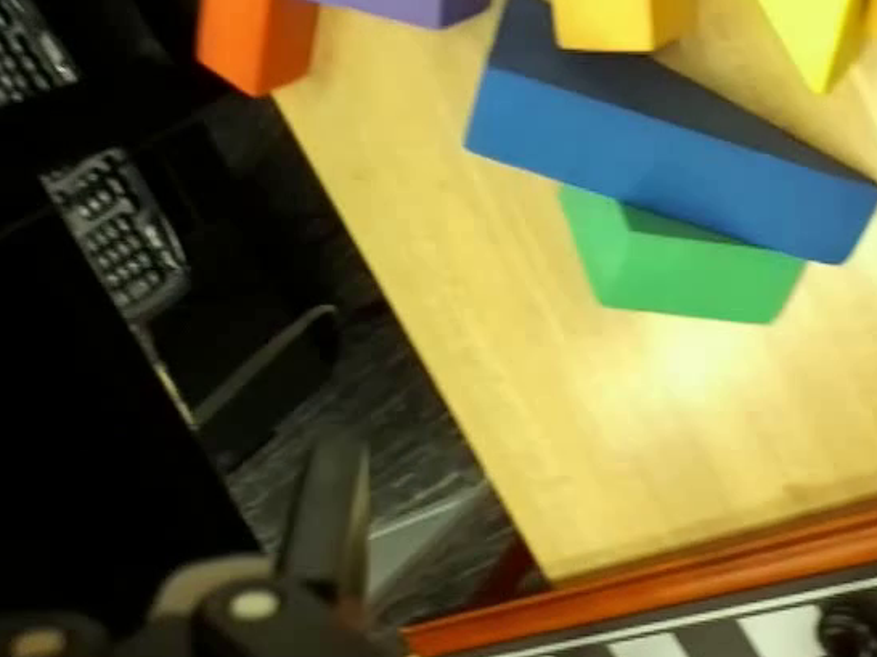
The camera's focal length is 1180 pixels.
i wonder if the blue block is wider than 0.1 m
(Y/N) N
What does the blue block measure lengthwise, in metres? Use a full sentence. The span of the blue block along its longest direction is 0.150 m.
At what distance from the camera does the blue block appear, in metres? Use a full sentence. Measured from the camera, the blue block is 0.417 m away.
